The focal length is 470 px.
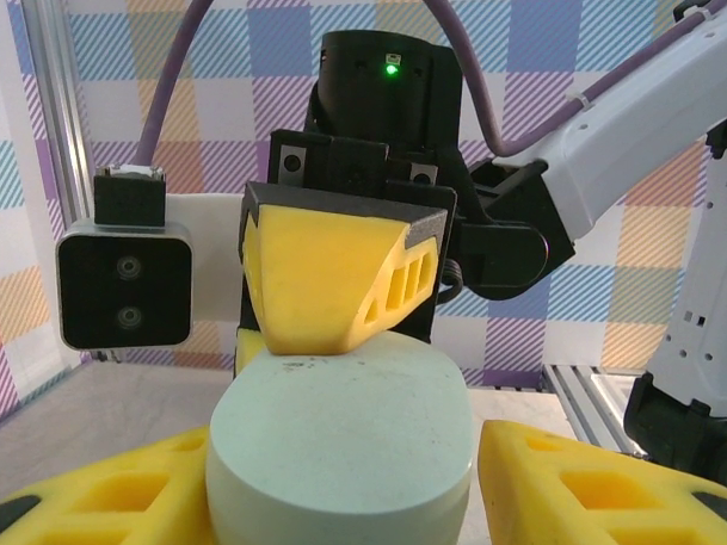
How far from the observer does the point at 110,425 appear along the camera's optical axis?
23.02 inches

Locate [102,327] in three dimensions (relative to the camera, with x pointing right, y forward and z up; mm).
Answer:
(-87, 154, -18)

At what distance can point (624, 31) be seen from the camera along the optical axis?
59.3 centimetres

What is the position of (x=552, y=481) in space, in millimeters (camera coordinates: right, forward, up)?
(27, 68, -30)

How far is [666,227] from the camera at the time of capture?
657mm

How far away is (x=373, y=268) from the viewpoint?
0.309 feet

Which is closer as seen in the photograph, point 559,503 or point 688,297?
point 559,503

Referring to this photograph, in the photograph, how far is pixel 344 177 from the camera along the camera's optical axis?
15.8 centimetres

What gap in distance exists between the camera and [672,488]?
6.7cm

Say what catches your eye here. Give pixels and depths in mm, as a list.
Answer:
- mint-green case (342, 389): 76 mm

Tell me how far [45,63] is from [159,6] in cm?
18.4

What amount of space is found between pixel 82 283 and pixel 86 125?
696mm

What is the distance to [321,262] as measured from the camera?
0.309 feet

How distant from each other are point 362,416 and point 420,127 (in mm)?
173

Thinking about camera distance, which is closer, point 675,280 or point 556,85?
point 556,85

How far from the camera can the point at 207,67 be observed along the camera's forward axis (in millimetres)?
666

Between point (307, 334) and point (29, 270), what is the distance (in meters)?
0.74
